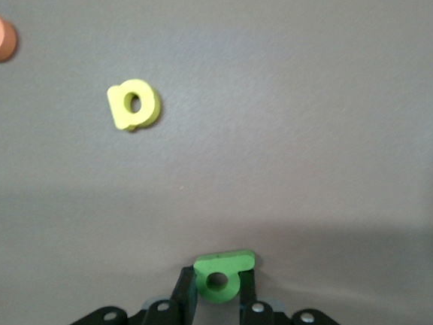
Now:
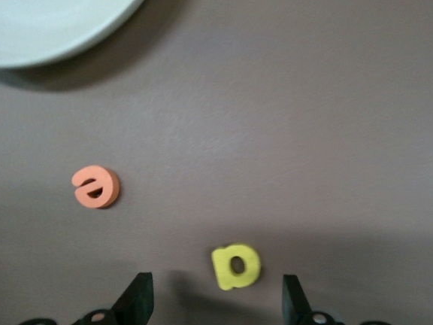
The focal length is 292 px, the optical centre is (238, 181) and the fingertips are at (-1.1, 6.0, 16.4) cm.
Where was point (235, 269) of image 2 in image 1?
[135, 110]
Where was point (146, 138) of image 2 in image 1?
out of view
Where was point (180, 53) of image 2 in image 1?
out of view
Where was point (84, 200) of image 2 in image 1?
out of view
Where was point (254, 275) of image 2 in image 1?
[152, 110]
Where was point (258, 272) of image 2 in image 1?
[156, 107]
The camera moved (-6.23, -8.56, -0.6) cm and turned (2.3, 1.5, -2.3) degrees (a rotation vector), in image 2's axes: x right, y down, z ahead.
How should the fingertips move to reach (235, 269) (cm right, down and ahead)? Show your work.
In image 1: (135, 110)
Lens distortion: small
Corrected for the turn = (135, 110) rotated by (-2.3, -1.5, 2.3) degrees = (130, 117)
Disparity in y = 117 - 269 = -152 px
Pixels from centre = 117 - 181 = -64 px
Depth = (focal length * move down - pixels from centre * move ahead) / disparity = (292 * (-8.56) - (-64) * (-0.6)) / (-152) = (-2499.52 - 38.4) / (-152) = -2537.92 / (-152) = 16.7 cm
Right of the camera = (x - centre x) * depth / focal length = (235 - 238) * 16.7 / 292 = -0.2 cm
Down from the camera = (y - centre y) * depth / focal length = (269 - 181) * 16.7 / 292 = 5.0 cm
Offset = (right, down, depth) - fingertips = (-0.2, 5.0, 16.7) - (-1.1, 6.0, 16.4) = (0.9, -1.0, 0.3) cm
If I closed now, would that point be between the fingertips? yes
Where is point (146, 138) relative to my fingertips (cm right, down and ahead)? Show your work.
In image 1: out of view, so can't triangulate
Depth ≈ 17.9 cm
Right of the camera = (x - centre x) * depth / focal length = (146 - 238) * 17.9 / 292 = -5.6 cm
Down from the camera = (y - centre y) * depth / focal length = (138 - 181) * 17.9 / 292 = -2.6 cm
Offset = (right, down, depth) - fingertips = (-5.6, -2.6, 17.9) - (-1.1, 6.0, 16.4) = (-4.5, -8.6, 1.5) cm
If I closed now, would that point be between the fingertips? no
